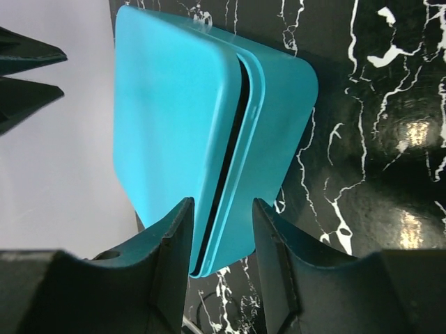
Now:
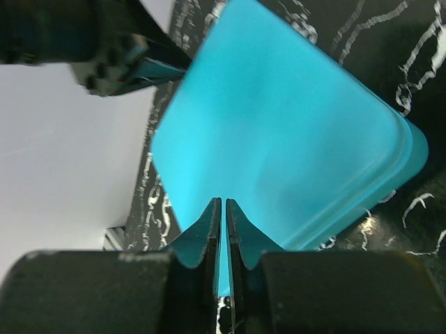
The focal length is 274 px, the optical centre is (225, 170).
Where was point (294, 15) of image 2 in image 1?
[192, 8]
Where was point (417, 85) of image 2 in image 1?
[295, 24]
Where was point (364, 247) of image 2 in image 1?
[308, 198]
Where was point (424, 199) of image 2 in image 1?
[337, 129]
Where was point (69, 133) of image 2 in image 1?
[64, 184]
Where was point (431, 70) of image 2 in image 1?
[300, 6]
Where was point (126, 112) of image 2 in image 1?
[109, 150]
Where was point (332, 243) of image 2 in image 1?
[283, 205]
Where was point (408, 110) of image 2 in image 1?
[296, 50]
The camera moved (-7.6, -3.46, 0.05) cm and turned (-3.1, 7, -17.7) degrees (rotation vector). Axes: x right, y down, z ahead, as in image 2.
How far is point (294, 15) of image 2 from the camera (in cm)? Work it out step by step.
Match in image 1: (192, 8)
Lens distortion: small
Corrected for the turn = (192, 8) rotated by (3.1, -7, 17.7) degrees = (212, -22)
Shift in x = 212 - 294 = -82 px
Pixels from centre = 212 - 225 = -13 px
Depth = (focal length * move right - pixels from centre * move ahead) / shift = (274 * (-7.6) - (-13) * 0.05) / (-82) = (-2082.4 - (-0.65)) / (-82) = -2081.75 / (-82) = 25.4 cm
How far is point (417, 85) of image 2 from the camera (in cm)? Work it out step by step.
Match in image 1: (295, 24)
Lens distortion: small
Corrected for the turn = (295, 24) rotated by (3.1, -7, 17.7) degrees = (305, 33)
Shift in x = 305 - 417 = -112 px
Pixels from centre = 305 - 225 = 80 px
Depth = (focal length * move right - pixels from centre * move ahead) / shift = (274 * (-7.6) - 80 * 0.05) / (-112) = (-2082.4 - 4) / (-112) = -2086.4 / (-112) = 18.6 cm
